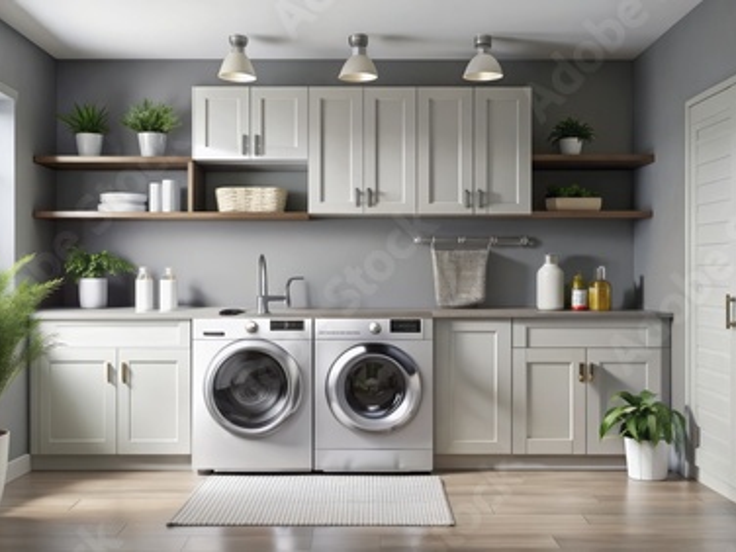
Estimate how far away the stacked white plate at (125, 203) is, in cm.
473.4
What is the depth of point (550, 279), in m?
4.719
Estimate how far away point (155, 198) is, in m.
4.805
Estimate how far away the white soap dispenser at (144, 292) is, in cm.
464.5
